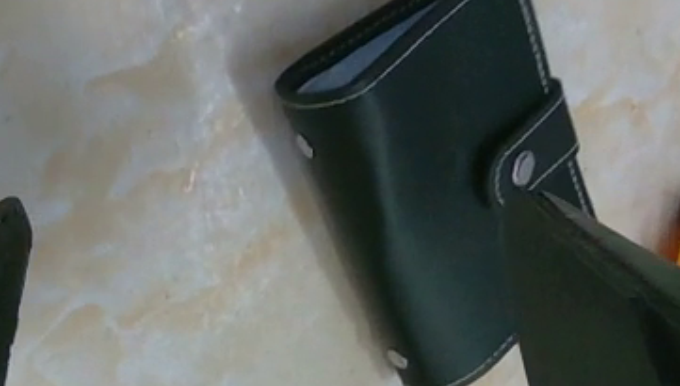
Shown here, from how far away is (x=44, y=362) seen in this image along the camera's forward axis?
191 millimetres

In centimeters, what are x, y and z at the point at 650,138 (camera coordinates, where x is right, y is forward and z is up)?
(10.9, 29.4, 2.0)

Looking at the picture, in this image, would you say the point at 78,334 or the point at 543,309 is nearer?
the point at 543,309

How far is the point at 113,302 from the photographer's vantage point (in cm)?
19.7

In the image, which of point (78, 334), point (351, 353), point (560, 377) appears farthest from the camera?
point (351, 353)

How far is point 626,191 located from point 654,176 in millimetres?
15

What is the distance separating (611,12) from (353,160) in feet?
0.40

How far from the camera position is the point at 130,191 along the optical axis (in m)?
0.19

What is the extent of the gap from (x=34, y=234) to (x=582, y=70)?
6.98 inches

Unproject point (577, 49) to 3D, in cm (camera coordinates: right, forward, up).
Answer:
(7.5, 26.3, 4.6)

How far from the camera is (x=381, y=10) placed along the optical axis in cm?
21.3

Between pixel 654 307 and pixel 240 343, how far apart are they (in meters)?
0.14

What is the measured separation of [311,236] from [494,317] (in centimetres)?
5.8

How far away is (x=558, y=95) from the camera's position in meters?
0.23

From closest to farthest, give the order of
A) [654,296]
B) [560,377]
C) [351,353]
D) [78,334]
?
[654,296], [560,377], [78,334], [351,353]

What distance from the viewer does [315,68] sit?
19.5 cm

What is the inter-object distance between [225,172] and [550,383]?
100 millimetres

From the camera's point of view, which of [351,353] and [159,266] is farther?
[351,353]

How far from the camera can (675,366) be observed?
0.10 meters

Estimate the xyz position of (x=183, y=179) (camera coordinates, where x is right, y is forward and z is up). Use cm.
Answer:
(-3.9, 19.9, 0.3)

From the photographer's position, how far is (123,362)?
203mm

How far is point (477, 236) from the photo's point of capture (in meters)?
0.23

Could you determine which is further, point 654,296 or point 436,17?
point 436,17
